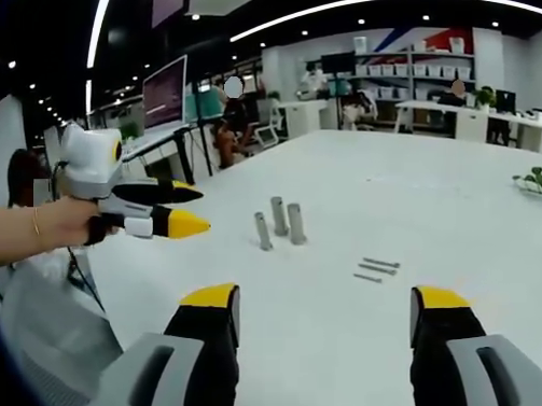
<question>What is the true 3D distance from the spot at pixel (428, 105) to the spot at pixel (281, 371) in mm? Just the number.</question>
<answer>3654</answer>
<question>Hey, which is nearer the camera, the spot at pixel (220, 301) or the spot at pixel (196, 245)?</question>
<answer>spot at pixel (220, 301)</answer>
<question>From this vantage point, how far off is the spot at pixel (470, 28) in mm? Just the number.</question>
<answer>2359</answer>
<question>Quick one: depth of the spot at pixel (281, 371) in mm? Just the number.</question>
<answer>179</answer>
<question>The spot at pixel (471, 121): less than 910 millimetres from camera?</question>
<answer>no</answer>
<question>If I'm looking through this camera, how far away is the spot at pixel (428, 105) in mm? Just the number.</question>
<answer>2551</answer>
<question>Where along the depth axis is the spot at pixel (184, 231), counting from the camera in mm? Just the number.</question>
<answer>228</answer>
